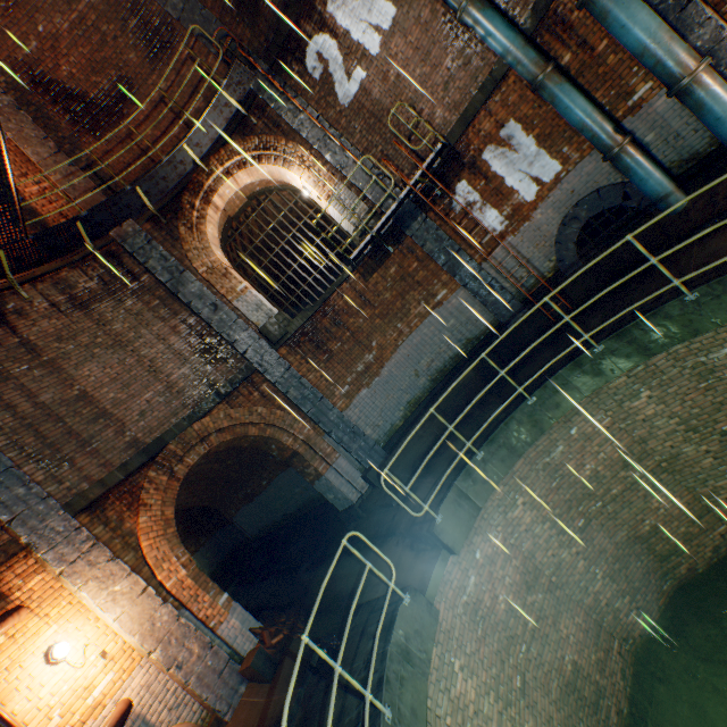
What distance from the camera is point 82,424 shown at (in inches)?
294

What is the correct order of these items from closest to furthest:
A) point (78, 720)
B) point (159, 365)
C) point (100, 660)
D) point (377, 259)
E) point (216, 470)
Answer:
point (78, 720) < point (100, 660) < point (159, 365) < point (377, 259) < point (216, 470)

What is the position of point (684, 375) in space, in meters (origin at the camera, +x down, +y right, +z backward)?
(0.21, 5.52, -6.25)

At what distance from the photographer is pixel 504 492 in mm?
7188

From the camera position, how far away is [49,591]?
560 cm

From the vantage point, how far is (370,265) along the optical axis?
1023 cm

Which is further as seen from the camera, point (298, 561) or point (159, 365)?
point (298, 561)

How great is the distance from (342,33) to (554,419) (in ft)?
32.7

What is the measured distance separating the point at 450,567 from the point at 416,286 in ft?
22.5

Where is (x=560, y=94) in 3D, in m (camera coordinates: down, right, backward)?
(-5.12, 3.75, -6.92)

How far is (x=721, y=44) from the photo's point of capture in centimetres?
564

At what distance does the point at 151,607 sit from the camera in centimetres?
613

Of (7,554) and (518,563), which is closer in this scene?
(7,554)

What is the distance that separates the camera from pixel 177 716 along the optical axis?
18.2 feet

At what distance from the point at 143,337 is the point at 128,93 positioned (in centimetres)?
676

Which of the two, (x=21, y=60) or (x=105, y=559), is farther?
(x=21, y=60)

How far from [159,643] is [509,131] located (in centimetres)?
1197

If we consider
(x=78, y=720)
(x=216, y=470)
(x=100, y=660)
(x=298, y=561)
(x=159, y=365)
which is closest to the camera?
(x=78, y=720)

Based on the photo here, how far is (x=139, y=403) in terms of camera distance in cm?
827

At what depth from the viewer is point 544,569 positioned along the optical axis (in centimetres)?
711

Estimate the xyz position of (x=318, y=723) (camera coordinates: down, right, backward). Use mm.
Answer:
(4733, -591, -4785)

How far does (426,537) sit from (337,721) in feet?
9.41

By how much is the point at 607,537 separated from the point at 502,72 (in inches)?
386
